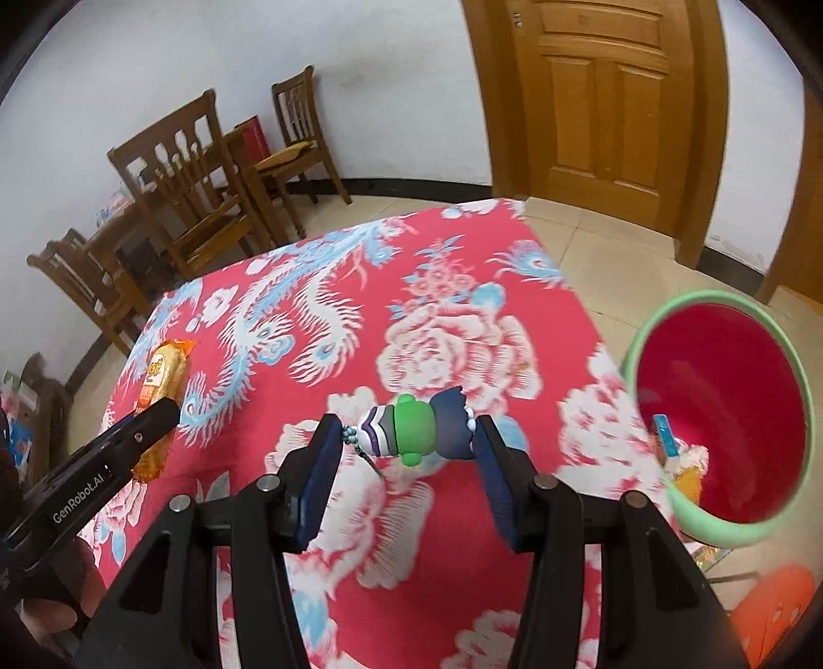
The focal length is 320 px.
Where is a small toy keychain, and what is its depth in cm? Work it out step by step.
Pixel: (412, 428)
Opposite edges: (349, 444), (474, 419)
Span in the image = √((474 - 349)² + (444 - 419)²) = 127 px
Real span ≈ 4.7 cm
Depth = focal length · real span / span in the image = 320 · 4.7 / 127 = 11.8 cm
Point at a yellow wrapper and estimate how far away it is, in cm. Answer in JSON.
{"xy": [167, 372], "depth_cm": 15.5}
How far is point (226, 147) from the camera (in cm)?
82.9
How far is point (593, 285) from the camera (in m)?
0.965
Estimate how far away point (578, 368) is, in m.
0.192
